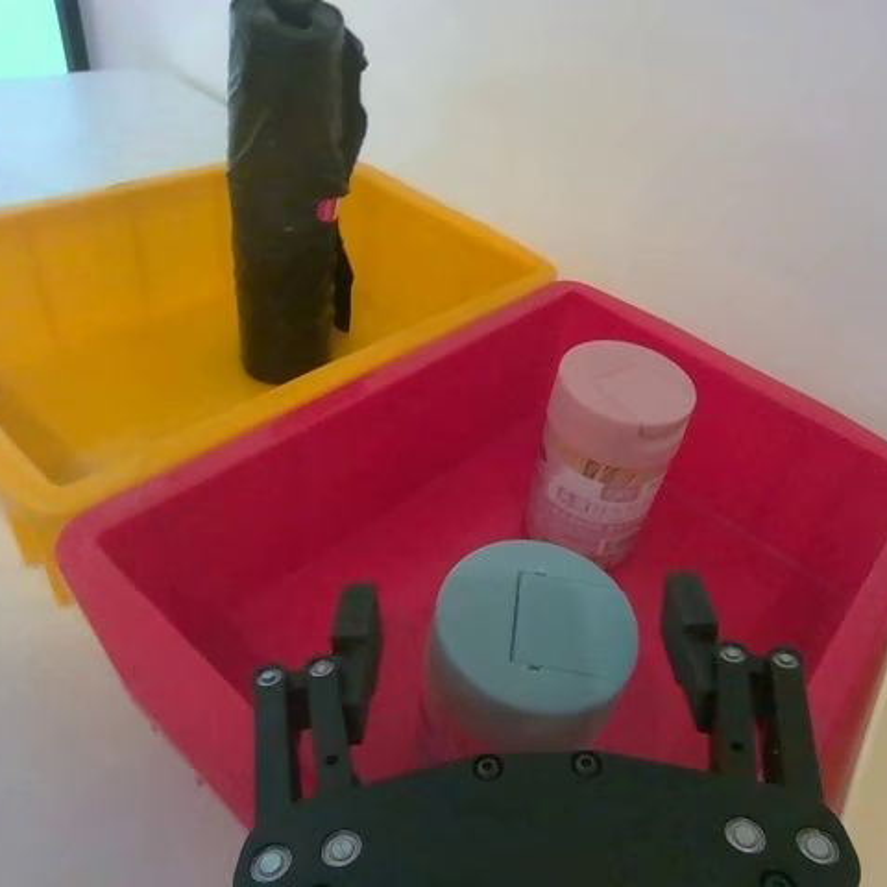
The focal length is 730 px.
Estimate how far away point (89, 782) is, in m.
0.21
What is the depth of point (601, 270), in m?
0.43
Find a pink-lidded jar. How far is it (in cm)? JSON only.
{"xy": [614, 453], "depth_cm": 24.4}
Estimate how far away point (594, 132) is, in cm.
39.2
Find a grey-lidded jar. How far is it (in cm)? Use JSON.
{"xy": [518, 675], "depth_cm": 15.7}
